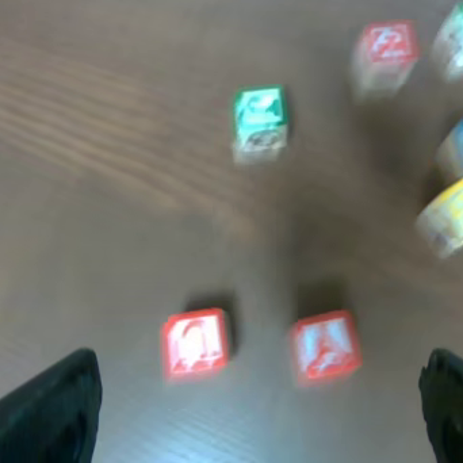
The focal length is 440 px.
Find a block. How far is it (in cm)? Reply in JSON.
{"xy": [325, 347], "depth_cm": 23.0}
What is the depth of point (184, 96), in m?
0.312
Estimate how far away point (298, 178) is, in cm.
28.9
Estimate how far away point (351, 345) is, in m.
0.229
